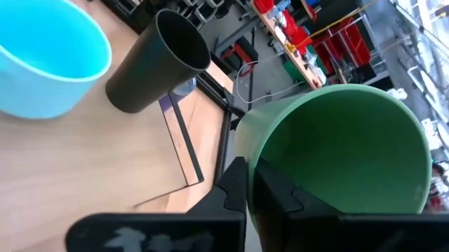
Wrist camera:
**Question:** For a two-finger grasp, how wide is the black cup seen at (x=167, y=58)?
**Answer:** about 6.5 centimeters

**Question:** If I'm looking through this camera, how far away is the black cup seen at (x=167, y=58)?
**Answer:** about 22.6 centimeters

**Question:** length the black cup seen at (x=167, y=58) please
**Answer:** about 14.1 centimeters

